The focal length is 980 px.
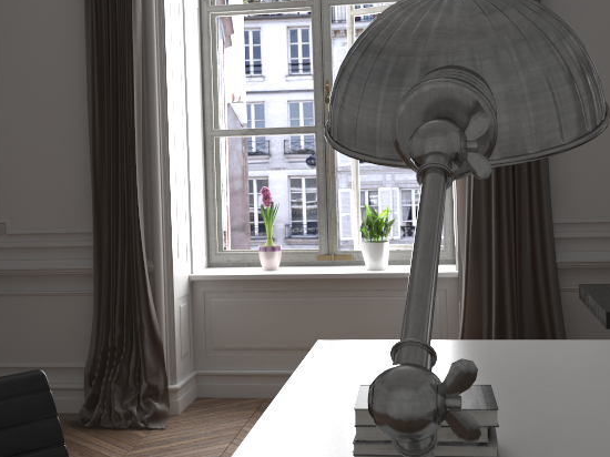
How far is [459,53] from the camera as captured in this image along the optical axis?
689mm

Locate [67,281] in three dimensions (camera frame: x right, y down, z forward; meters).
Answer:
(-1.28, 0.28, 5.27)

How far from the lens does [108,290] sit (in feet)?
16.8

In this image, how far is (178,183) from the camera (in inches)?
207

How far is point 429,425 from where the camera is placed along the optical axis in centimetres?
43

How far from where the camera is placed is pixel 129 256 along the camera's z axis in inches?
200

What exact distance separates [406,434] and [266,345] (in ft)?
16.7

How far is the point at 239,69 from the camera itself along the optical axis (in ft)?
28.0

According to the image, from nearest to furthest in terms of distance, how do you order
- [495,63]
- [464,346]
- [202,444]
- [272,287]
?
[495,63], [464,346], [202,444], [272,287]

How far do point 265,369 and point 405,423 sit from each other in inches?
202

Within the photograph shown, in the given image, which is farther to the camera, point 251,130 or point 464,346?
point 251,130

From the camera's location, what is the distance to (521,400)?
2.26 metres

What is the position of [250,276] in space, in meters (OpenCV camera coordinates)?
(-0.30, 0.26, 5.42)

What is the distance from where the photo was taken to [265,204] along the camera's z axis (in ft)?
18.3

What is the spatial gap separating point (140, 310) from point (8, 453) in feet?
10.7

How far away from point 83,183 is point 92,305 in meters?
0.65

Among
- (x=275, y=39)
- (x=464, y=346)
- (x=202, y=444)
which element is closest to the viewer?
(x=464, y=346)

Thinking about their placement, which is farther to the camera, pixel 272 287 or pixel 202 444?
pixel 272 287

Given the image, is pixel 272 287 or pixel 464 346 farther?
pixel 272 287

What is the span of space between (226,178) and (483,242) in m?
4.13

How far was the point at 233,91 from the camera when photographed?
8.53 m

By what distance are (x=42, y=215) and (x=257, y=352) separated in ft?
4.58

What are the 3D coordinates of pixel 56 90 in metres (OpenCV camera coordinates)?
(-1.34, -0.74, 5.20)
